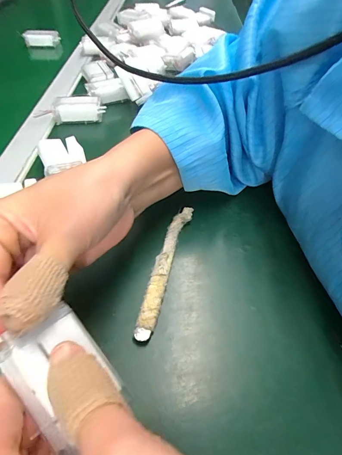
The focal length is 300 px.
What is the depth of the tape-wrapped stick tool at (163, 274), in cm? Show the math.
Edges: (183, 207), (138, 343)
Actual span parallel to the image plane ≈ 11.2 cm
Apparent span = √((183 − 138)² + (343 − 207)²) = 143 px
Depth = focal length × actual span ÷ apparent span = 300 × 11.2 ÷ 143 = 23.5 cm
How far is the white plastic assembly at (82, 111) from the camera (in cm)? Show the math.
Edges: (52, 110), (106, 108)
Actual span parallel to the image plane ≈ 6.9 cm
Apparent span = √((106 − 52)² + (110 − 108)²) = 54 px
Depth = focal length × actual span ÷ apparent span = 300 × 6.9 ÷ 54 = 38.3 cm
